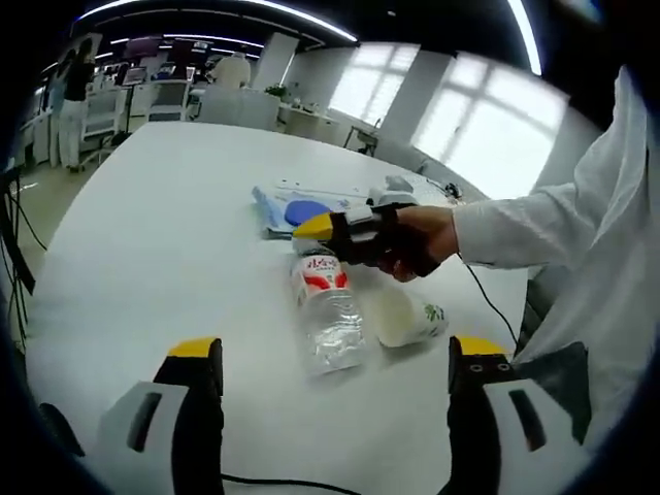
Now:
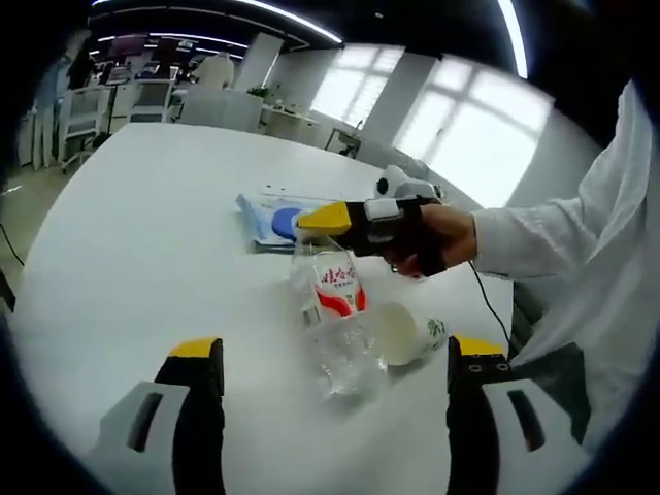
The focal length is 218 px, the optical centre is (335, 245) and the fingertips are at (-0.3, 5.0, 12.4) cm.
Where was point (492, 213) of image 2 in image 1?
[477, 206]
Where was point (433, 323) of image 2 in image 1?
[431, 308]
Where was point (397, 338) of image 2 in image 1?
[393, 322]
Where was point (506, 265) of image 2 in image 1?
[492, 254]
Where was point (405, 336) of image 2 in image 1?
[402, 321]
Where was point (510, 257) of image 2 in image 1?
[495, 246]
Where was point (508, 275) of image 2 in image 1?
[495, 264]
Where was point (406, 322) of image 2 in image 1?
[404, 307]
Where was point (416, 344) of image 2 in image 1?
[412, 329]
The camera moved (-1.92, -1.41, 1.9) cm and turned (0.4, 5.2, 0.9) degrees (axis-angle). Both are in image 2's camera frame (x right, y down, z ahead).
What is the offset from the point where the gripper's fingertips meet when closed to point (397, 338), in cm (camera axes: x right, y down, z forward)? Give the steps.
Match in image 1: (393, 322)
Lens distortion: small
With the camera's turn undone = (393, 322) rotated by (-0.4, -5.2, -0.9) degrees = (374, 321)
Parallax in x = 374 − 397 = -23 px
Pixels from centre = 374 − 335 = 39 px
Depth = (focal length × move right − pixels from centre × move ahead) / parallax = (218 × (-1.92) − 39 × 1.9) / (-23) = (-418.56 − 74.1) / (-23) = -492.66 / (-23) = 21.4 cm
Right of the camera ≈ 6.7 cm
Down from the camera ≈ 10.1 cm
From the fingertips = (right, down, depth) − fingertips = (6.7, 10.1, 21.4) − (-0.3, 5.0, 12.4) = (7.0, 5.1, 9.0) cm
Is that point where the fingertips would close? no
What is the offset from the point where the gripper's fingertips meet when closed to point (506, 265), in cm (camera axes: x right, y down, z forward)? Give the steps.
Match in image 1: (492, 254)
Lens distortion: too large to triangulate
Depth by eye ≈ 21.1 cm
Right of the camera ≈ 21.5 cm
Down from the camera ≈ 2.5 cm
From the fingertips = (right, down, depth) − fingertips = (21.5, 2.5, 21.1) − (-0.3, 5.0, 12.4) = (21.8, -2.5, 8.7) cm
Is that point where the fingertips would close? no
